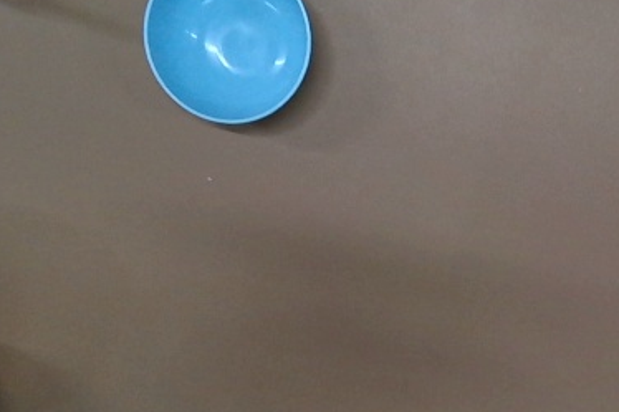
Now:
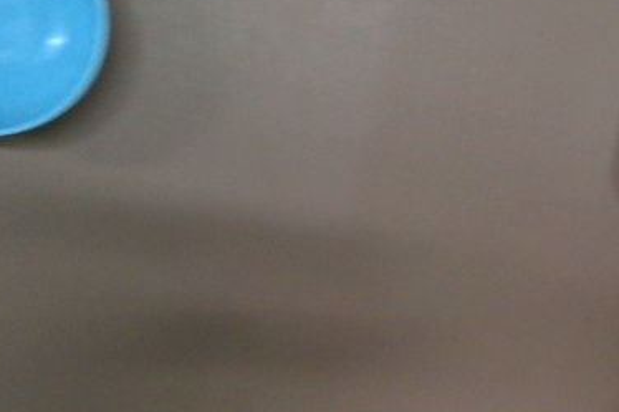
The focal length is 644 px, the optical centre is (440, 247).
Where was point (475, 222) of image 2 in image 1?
[575, 213]
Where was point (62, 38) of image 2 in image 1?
[283, 60]
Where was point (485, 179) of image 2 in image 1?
[586, 178]
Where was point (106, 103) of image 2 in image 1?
[307, 105]
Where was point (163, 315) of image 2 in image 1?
[330, 261]
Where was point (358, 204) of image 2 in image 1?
[479, 190]
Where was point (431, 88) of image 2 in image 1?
[543, 102]
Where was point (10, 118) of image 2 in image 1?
[247, 112]
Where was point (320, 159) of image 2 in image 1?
[452, 153]
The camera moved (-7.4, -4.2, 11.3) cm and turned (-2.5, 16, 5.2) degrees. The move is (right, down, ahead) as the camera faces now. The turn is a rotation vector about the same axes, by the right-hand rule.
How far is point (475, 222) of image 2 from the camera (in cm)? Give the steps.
Match in image 1: (575, 213)
Lens distortion: small
Corrected for the turn = (575, 213) rotated by (2.5, -16, -5.2) degrees = (389, 182)
Shift in x = 389 − 475 = -86 px
Pixels from centre = 389 − 440 = -51 px
Depth = (focal length × move right − pixels from centre × move ahead) ÷ shift = (644 × (-7.4) − (-51) × 11.3) ÷ (-86) = (-4765.6 − (-576.3)) ÷ (-86) = -4189.3 ÷ (-86) = 48.7 cm
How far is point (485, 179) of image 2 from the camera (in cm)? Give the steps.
Match in image 1: (586, 178)
Lens distortion: small
Corrected for the turn = (586, 178) rotated by (2.5, -16, -5.2) degrees = (396, 146)
Shift in x = 396 − 485 = -89 px
Pixels from centre = 396 − 440 = -44 px
Depth = (focal length × move right − pixels from centre × move ahead) ÷ shift = (644 × (-7.4) − (-44) × 11.3) ÷ (-89) = (-4765.6 − (-497.2)) ÷ (-89) = -4268.4 ÷ (-89) = 48.0 cm
